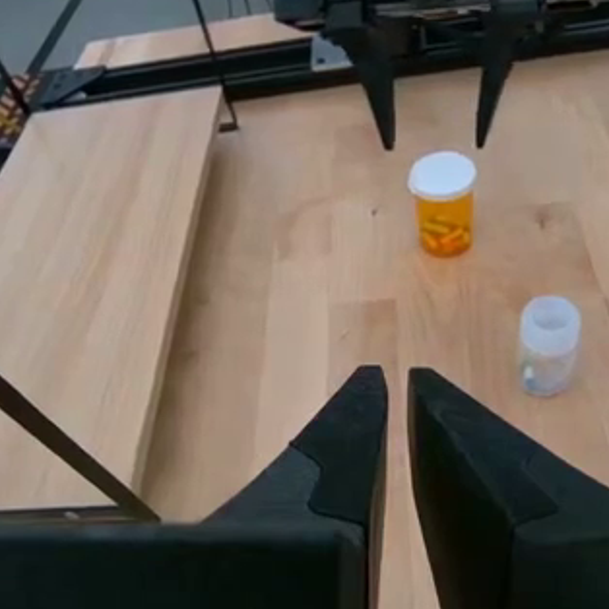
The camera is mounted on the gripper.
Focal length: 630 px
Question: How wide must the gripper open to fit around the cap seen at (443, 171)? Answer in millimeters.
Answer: 43

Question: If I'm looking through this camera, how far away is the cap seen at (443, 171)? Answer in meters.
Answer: 0.429

